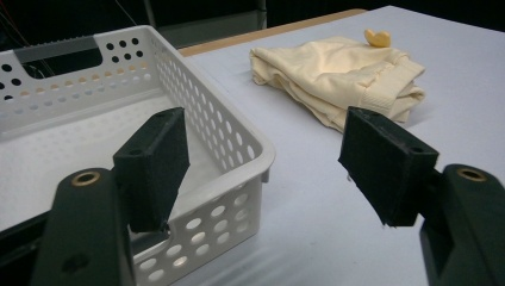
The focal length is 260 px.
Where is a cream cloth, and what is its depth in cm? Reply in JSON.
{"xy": [337, 74], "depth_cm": 28.0}
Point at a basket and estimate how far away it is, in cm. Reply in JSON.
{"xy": [73, 113], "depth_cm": 31.4}
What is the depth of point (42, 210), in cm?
21.3
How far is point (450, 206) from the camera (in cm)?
6.4
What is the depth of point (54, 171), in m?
0.247
